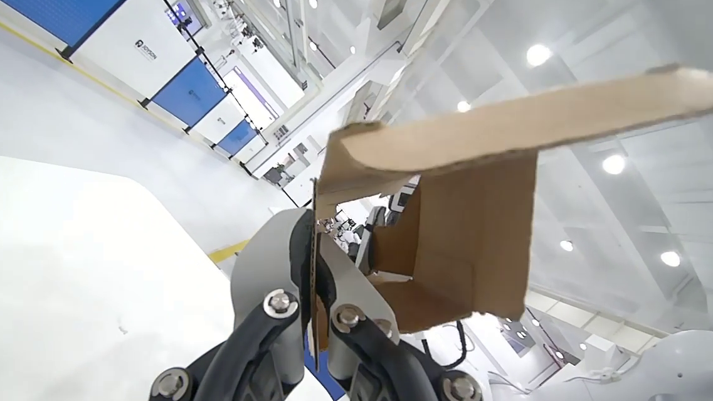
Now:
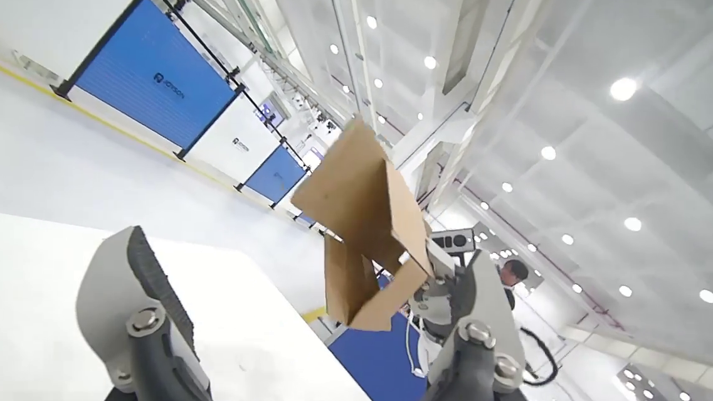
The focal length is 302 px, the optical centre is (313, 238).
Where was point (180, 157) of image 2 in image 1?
[65, 57]
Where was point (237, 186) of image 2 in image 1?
[143, 102]
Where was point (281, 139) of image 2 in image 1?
[198, 49]
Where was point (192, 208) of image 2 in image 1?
[82, 123]
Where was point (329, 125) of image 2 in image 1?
[255, 42]
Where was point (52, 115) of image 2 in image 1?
out of view
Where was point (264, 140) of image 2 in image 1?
[176, 47]
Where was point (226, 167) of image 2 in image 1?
[127, 75]
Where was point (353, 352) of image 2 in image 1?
hidden
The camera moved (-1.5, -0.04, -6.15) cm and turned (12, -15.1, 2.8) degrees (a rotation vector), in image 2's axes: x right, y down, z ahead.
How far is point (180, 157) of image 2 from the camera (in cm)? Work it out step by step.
In image 1: (65, 57)
Lens distortion: too large to triangulate
Depth by eye ≈ 360.9 cm
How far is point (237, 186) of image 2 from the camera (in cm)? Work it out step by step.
In image 1: (143, 102)
Lens distortion: small
Corrected for the turn = (143, 102) rotated by (-12, 15.1, -2.8) degrees = (239, 187)
Shift in x = 239 - 237 = 2 px, too small to triangulate
Depth by eye ≈ 481.9 cm
